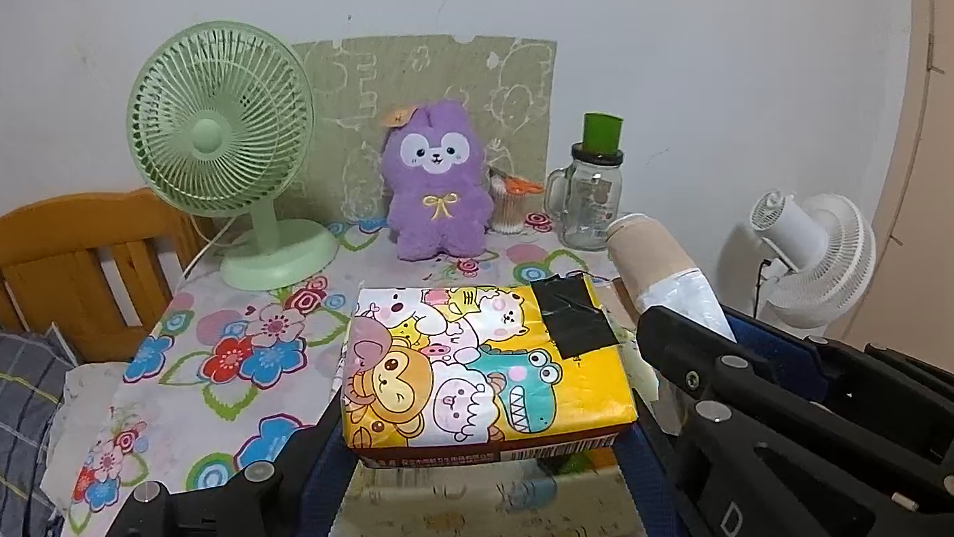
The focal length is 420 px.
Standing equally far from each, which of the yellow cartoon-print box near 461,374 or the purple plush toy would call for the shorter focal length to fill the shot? the purple plush toy
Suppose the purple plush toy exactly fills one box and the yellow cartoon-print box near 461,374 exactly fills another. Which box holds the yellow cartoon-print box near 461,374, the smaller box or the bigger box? the smaller box
